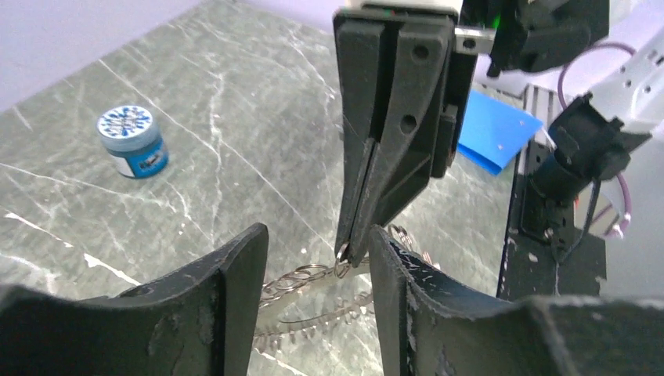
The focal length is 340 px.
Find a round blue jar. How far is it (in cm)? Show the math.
Location: (128, 128)
Edge pixels: (114, 108), (153, 175)
Apparent size = √((153 - 114)² + (175 - 108)²) = 78 px
True size ≈ 9.1 cm
Distance = focal length × true size / apparent size = 340 × 9.1 / 78 = 39.7 cm
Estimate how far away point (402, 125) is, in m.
0.168
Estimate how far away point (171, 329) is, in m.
0.064
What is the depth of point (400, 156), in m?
0.170
